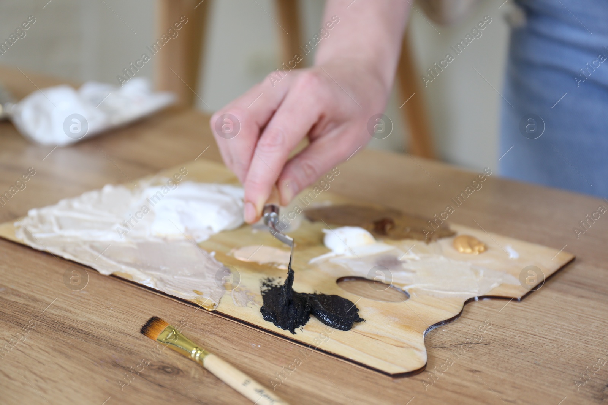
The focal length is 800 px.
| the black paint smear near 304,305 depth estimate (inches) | 17.8 |
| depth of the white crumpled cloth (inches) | 27.5 |
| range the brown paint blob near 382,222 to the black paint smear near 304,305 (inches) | 4.9 |
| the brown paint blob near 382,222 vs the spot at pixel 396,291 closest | spot at pixel 396,291 |
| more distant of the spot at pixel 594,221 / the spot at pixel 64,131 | spot at pixel 64,131 |
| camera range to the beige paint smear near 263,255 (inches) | 20.0 |
